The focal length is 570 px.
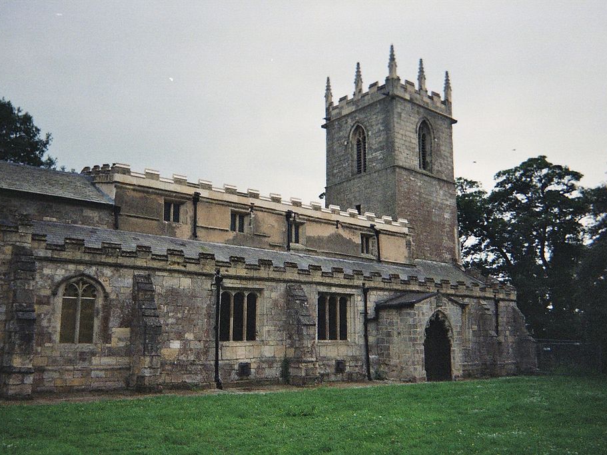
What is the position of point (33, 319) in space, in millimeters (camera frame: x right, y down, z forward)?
(-7936, 2704, 16766)

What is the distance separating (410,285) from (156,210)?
12.7 metres

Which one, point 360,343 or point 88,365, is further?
point 360,343

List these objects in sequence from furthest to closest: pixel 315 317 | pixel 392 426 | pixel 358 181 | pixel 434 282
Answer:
1. pixel 358 181
2. pixel 434 282
3. pixel 315 317
4. pixel 392 426

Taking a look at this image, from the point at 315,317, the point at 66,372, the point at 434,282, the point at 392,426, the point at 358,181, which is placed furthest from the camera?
the point at 358,181

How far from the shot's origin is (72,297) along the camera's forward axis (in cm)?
1883

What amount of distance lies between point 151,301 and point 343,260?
14.0 m

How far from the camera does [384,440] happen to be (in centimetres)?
1240

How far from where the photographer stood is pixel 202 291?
2150 centimetres

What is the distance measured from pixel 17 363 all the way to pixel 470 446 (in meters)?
12.5

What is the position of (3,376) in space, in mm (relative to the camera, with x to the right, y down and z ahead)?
(-8606, 4284, 16347)

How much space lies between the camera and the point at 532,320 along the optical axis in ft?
143

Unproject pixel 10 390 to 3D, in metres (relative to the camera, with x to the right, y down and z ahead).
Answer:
(-8.28, 4.61, 16.09)

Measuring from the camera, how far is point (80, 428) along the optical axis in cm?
1238

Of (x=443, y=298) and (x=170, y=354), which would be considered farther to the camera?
(x=443, y=298)

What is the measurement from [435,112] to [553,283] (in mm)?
15375

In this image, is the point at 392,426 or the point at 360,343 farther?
the point at 360,343

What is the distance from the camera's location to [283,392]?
64.5 feet

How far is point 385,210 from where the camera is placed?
121 ft

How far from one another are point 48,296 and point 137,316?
9.48 feet

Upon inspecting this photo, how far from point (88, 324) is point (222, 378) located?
5.29m

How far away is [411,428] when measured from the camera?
1362 centimetres

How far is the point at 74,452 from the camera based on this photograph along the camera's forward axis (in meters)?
10.6
